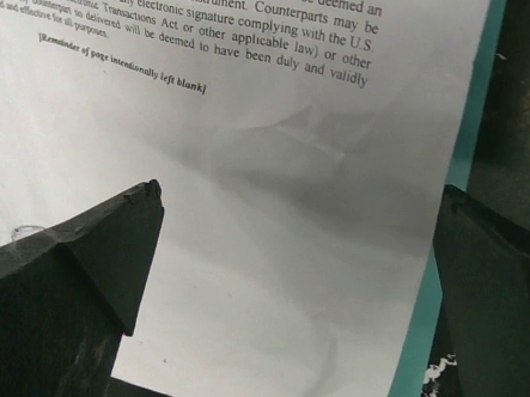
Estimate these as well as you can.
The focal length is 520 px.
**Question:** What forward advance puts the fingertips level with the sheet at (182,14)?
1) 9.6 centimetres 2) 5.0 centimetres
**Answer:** 2

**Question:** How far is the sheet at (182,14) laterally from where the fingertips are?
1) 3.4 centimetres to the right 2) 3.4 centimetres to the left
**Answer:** 2

